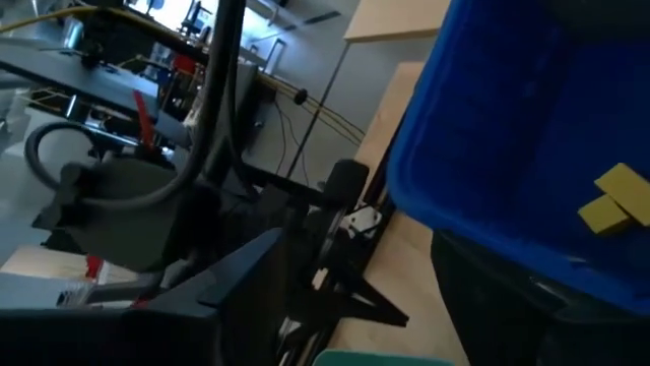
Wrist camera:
Question: How far do I shift left or right to line up with the yellow block at pixel (605, 219)?
Options: 26.9 cm right | 26.9 cm left
Answer: 26.9 cm right

Question: How far does the TCP still need to travel forward to reach the level of the yellow block at pixel (605, 219)?
Options: 13.6 cm | 20.0 cm
Answer: 20.0 cm

